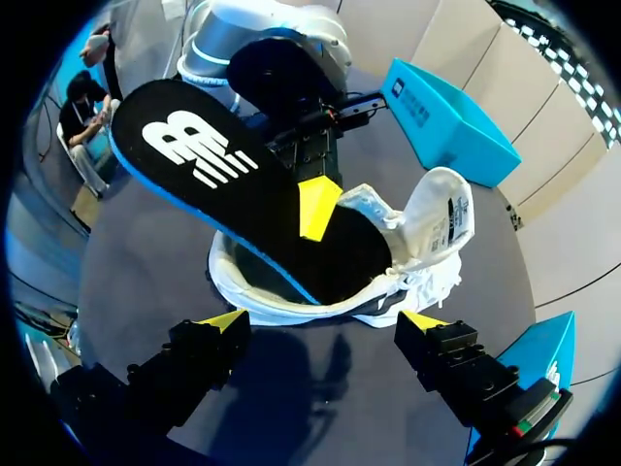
1. From where this photo was taken, how far away is the insole near x=224, y=185? Round it.
Approximately 3 inches.
2. Between the surface at x=377, y=408 and the tongue near x=448, y=216, which is further from where the shot was taken?
The surface at x=377, y=408.
3. which is nearer, the surface at x=476, y=282 or the surface at x=246, y=380
The surface at x=246, y=380.
